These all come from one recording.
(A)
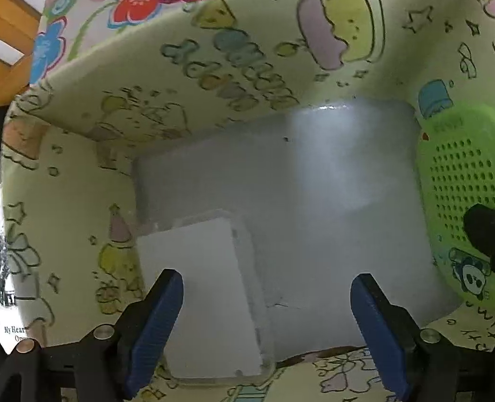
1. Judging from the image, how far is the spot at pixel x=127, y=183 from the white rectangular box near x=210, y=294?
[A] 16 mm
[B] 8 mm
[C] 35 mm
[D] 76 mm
[D]
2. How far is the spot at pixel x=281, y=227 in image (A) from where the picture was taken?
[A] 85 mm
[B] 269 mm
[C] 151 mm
[C]
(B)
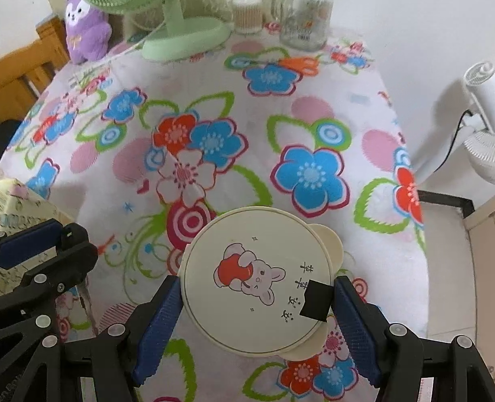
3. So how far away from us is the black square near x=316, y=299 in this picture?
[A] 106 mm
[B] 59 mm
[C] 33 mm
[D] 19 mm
[A]
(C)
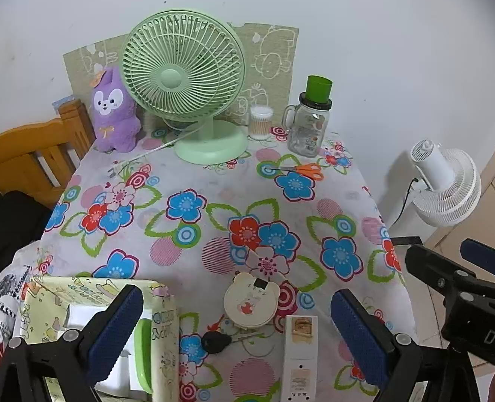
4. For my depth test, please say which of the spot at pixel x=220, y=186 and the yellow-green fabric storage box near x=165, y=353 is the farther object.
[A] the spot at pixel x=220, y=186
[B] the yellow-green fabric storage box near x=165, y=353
[A]
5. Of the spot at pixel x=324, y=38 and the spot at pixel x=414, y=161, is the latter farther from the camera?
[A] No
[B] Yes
[B]
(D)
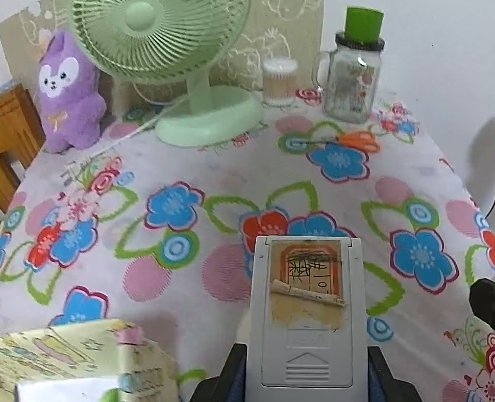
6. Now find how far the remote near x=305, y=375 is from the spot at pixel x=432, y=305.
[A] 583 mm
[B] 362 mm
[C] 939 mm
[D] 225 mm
[D]
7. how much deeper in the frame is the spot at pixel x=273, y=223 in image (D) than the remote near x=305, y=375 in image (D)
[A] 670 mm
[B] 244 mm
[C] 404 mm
[B]
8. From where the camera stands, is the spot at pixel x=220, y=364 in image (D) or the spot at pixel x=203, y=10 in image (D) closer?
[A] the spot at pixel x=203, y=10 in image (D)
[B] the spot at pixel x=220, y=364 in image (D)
[B]
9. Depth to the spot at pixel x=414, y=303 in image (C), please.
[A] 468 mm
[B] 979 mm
[B]
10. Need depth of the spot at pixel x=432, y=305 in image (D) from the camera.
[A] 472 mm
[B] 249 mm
[B]
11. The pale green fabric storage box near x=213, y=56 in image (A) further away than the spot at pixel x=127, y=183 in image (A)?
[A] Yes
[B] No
[B]
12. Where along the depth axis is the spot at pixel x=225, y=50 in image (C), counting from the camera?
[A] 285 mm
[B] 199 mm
[A]
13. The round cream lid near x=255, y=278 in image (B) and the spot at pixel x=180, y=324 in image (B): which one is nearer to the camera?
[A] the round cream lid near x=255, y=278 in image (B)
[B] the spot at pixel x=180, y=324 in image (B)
[A]
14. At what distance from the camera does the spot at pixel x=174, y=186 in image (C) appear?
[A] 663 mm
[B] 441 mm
[B]
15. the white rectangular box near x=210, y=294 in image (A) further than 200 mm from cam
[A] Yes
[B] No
[B]
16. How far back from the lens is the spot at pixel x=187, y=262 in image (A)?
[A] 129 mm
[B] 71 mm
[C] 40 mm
[A]
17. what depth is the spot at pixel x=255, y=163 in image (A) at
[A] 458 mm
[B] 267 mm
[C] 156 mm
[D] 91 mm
[C]
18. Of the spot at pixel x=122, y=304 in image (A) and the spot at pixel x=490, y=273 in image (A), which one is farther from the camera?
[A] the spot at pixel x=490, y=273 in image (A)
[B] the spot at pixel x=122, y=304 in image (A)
[B]
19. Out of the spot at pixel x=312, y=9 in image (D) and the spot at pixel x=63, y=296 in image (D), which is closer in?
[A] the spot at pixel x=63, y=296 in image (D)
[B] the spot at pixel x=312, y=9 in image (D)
[A]
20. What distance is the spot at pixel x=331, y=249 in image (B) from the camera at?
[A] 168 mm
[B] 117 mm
[B]
